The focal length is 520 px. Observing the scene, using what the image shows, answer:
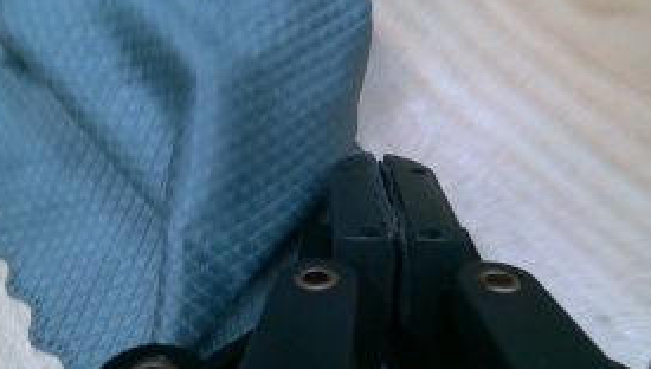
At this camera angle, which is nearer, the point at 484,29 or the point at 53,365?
the point at 53,365

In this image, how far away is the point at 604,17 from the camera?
14.1cm

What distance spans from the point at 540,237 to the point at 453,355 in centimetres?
5.5

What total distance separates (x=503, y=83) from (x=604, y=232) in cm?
4.5

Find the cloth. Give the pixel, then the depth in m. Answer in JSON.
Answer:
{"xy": [131, 76], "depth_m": 0.094}

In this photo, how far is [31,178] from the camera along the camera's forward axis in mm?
127

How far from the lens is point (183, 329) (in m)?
0.090

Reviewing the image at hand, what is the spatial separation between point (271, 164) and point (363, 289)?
0.088 feet

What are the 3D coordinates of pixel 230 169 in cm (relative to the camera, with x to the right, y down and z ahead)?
(-1.6, -0.3, 8.6)

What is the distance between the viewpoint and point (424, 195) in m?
0.089

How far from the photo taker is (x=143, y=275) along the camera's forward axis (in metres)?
0.101

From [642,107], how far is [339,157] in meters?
0.085

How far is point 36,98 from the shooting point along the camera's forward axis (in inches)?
5.33

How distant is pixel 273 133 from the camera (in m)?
0.088

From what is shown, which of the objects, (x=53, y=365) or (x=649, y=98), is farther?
(x=649, y=98)

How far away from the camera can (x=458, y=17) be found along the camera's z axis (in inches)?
5.62

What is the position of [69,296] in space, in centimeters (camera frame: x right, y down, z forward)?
(-5.7, 2.5, 11.5)

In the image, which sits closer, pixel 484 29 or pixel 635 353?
pixel 635 353
